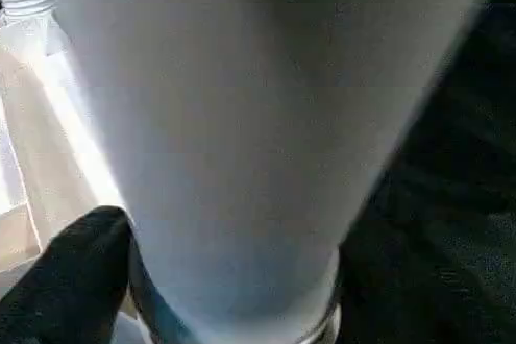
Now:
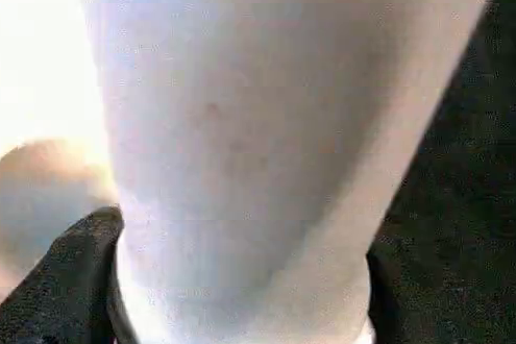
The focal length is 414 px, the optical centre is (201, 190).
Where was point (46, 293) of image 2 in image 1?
on the gripper
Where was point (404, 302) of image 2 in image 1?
on the gripper
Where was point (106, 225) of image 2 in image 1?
on the gripper
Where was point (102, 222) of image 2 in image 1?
on the gripper
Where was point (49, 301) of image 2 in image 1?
on the gripper
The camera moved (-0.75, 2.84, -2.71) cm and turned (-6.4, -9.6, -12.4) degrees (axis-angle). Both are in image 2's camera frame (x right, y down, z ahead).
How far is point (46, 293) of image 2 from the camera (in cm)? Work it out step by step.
In image 1: it moves with the camera, so can't triangulate
Depth ≈ 7.2 cm
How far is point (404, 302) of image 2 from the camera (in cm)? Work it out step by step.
In image 1: it moves with the camera, so can't triangulate
Depth ≈ 6.6 cm
